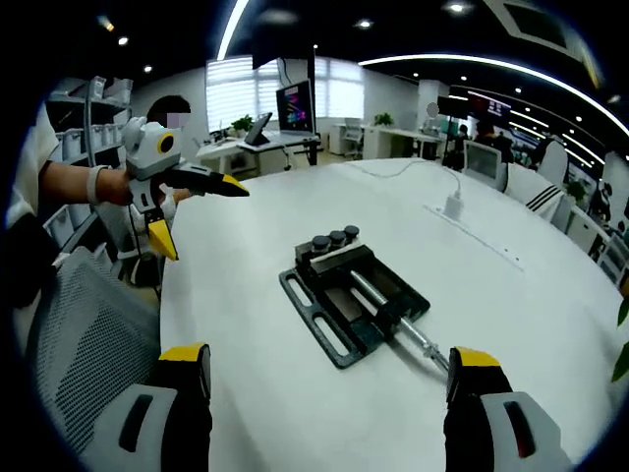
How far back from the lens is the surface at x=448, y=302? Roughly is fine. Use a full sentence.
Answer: From the viewpoint of this photo, the surface at x=448, y=302 is 9 inches away.
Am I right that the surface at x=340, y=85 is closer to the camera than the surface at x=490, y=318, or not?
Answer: No.
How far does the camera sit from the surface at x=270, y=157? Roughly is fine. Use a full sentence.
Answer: The distance from the camera to the surface at x=270, y=157 is 105 inches.
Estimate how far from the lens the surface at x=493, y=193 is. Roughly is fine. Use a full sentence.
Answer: The distance between the lens and the surface at x=493, y=193 is 24 inches.
